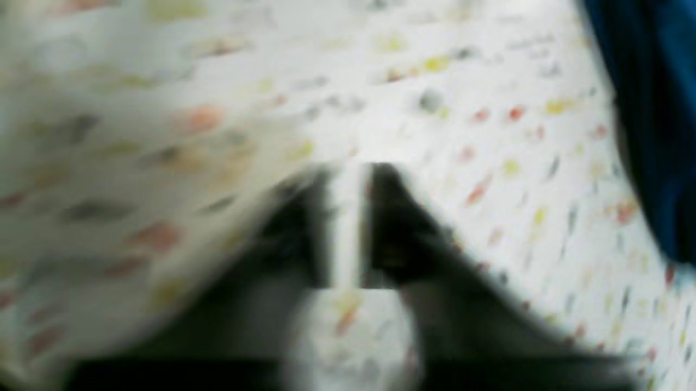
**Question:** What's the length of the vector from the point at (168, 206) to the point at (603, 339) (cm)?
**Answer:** around 26.2 centimetres

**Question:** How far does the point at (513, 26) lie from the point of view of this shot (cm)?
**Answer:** around 17.5 centimetres

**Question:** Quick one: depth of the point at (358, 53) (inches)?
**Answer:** around 6.1 inches

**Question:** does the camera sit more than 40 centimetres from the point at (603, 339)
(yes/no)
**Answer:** no

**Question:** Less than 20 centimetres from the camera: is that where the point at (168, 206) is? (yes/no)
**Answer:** yes

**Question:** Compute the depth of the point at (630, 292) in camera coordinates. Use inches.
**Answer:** around 7.6 inches

